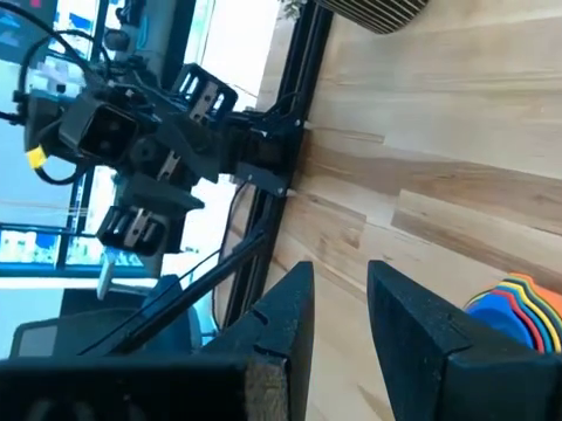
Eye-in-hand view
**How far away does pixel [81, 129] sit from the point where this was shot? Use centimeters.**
Around 32.7 centimetres

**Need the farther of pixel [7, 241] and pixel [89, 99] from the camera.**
Pixel [7, 241]

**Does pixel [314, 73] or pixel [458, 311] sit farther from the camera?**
Pixel [314, 73]

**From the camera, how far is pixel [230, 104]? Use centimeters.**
Around 39.7 centimetres

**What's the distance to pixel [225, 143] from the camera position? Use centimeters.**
Around 53.5 centimetres

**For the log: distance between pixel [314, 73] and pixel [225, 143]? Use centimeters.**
Around 18.4 centimetres

